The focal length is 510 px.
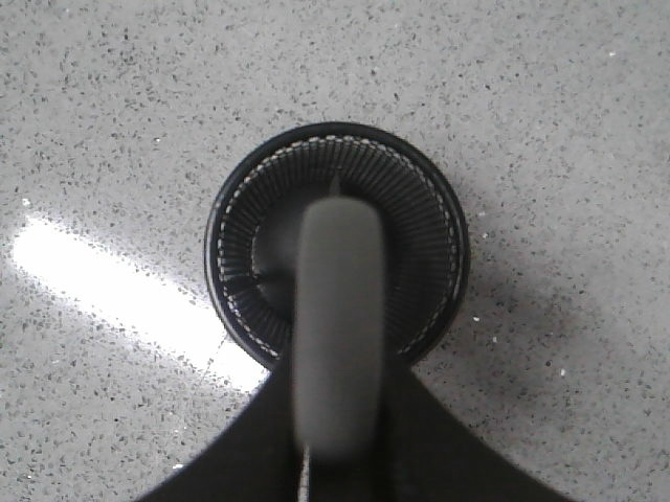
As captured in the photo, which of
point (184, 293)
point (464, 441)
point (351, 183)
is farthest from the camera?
point (184, 293)

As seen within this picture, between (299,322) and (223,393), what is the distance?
0.687 feet

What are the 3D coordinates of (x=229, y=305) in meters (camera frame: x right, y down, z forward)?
(-0.036, 0.022, 0.170)

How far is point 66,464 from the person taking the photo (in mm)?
248

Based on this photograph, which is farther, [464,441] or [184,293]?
[184,293]

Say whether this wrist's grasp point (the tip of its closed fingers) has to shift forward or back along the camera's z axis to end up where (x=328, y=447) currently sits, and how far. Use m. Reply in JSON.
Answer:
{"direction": "back", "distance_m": 0.050}

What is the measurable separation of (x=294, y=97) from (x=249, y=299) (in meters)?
0.123

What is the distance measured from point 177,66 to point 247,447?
9.36 inches

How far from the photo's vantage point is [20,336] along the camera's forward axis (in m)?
0.251

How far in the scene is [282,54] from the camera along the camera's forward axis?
27.2cm

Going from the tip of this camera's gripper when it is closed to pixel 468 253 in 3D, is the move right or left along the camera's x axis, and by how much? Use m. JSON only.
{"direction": "right", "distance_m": 0.044}

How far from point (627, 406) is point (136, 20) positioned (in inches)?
12.86

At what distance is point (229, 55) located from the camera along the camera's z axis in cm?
26.9

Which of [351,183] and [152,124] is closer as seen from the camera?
[351,183]

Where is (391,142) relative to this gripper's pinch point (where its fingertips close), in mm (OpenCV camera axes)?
(17, -65, 59)

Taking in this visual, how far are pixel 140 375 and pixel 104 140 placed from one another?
119 millimetres

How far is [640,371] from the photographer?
0.904 ft

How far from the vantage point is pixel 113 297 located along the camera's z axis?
0.256m

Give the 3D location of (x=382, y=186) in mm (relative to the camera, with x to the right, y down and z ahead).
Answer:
(17, -21, 205)

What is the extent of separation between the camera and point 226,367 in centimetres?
25.7

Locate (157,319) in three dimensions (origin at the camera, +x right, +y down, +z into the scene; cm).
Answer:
(-9.0, 4.0, 25.7)

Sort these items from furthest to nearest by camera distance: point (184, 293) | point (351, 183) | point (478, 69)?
point (478, 69) > point (184, 293) > point (351, 183)

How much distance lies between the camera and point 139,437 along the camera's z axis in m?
0.252

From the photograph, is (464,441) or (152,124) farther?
(152,124)

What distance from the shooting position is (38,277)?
0.832 ft

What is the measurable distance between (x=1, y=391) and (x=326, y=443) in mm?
246

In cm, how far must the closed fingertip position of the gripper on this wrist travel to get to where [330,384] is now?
5.5
